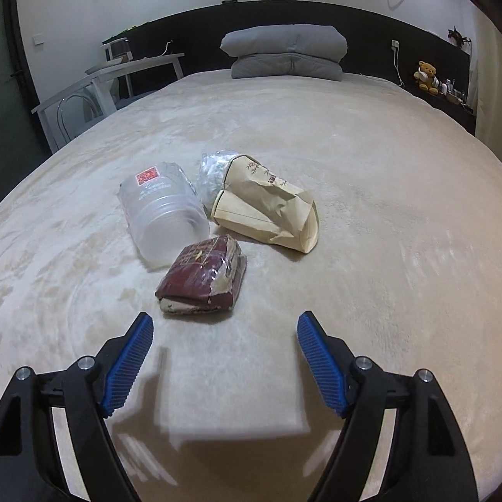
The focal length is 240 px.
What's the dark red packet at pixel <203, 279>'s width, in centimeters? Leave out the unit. 5.5
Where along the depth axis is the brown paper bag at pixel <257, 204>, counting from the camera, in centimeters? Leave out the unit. 18.5
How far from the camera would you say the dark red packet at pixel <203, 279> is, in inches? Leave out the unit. 5.6
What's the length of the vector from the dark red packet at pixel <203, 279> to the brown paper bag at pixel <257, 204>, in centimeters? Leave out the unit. 7.9
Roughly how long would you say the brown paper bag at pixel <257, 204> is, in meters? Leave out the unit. 0.087
